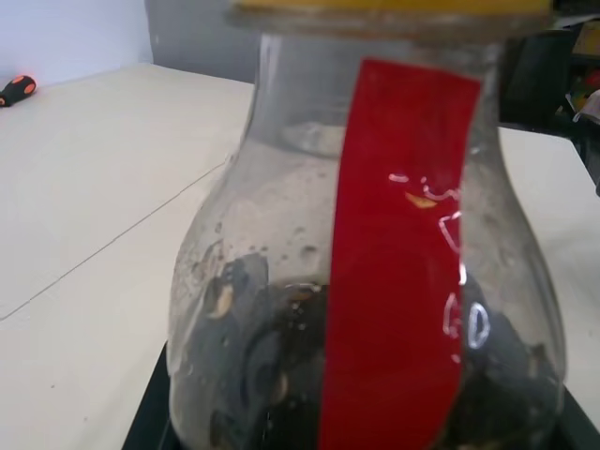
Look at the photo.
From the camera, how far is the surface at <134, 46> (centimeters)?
78.6cm
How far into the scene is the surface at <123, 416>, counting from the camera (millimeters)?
190mm
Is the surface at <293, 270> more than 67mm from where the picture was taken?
Yep
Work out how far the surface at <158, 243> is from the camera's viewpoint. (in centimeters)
30.8cm
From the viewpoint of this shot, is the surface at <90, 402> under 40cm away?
Yep
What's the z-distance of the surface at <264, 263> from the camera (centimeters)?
12.8cm
